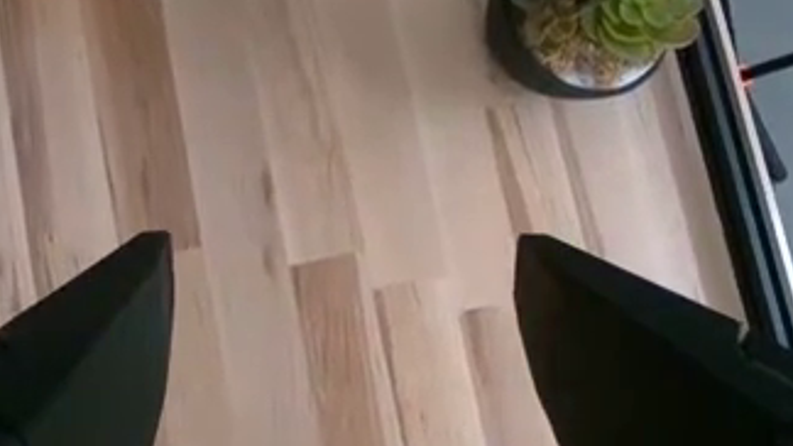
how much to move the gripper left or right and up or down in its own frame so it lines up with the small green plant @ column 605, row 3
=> right: 15.8 cm, down: 3.0 cm
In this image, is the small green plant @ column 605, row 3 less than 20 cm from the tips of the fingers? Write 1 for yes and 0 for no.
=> 0
